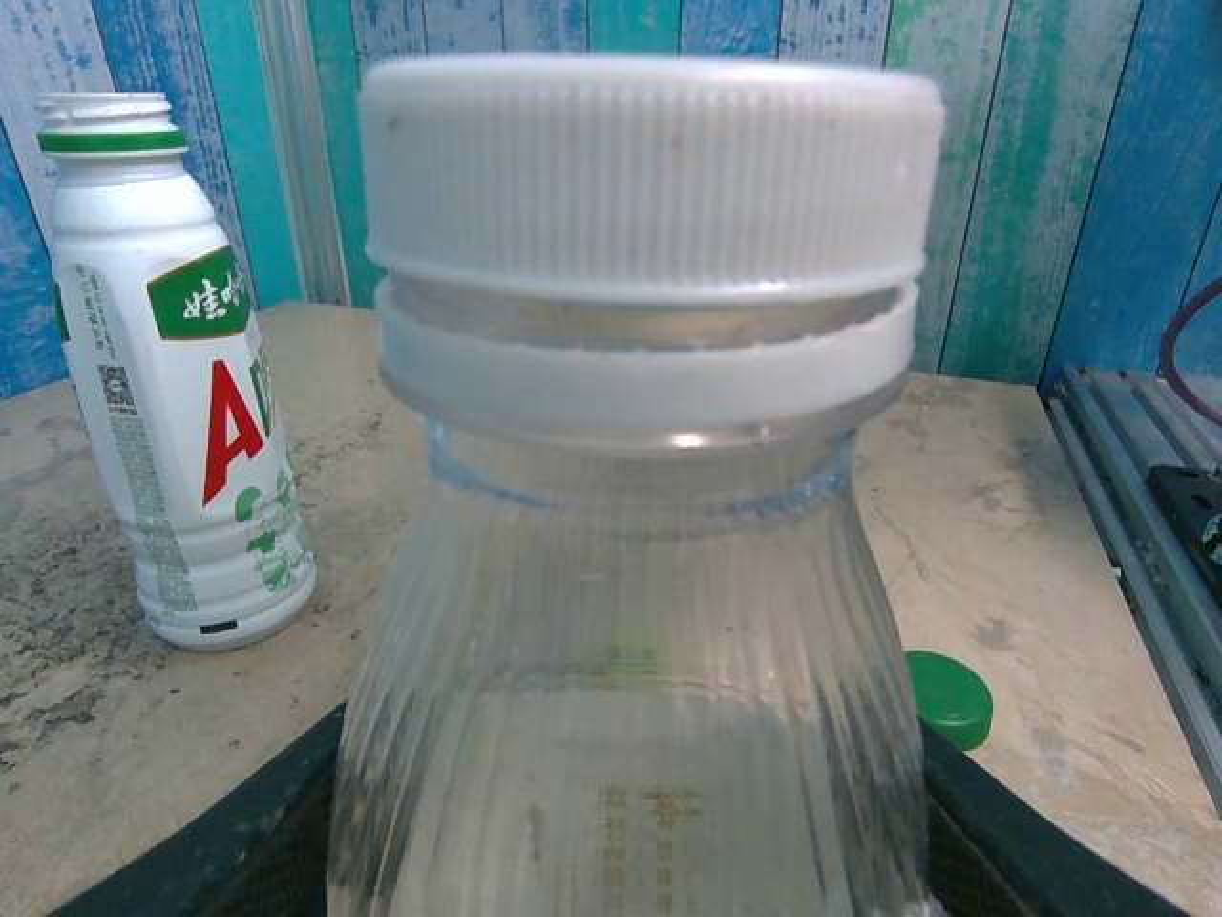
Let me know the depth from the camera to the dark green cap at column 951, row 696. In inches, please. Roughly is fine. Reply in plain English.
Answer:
The estimated depth of the dark green cap at column 951, row 696 from the camera is 10 in.
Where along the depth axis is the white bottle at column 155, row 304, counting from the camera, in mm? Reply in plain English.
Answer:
The white bottle at column 155, row 304 is at a depth of 237 mm.
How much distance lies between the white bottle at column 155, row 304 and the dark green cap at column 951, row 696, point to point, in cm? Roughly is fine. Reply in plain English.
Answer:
Taking depth into account, the white bottle at column 155, row 304 and the dark green cap at column 951, row 696 are 30 cm apart.
